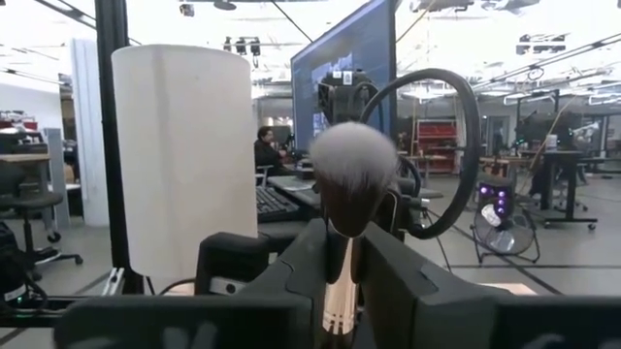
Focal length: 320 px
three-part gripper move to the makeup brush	right by 0.1 cm, then up by 2.9 cm, then back by 1.3 cm
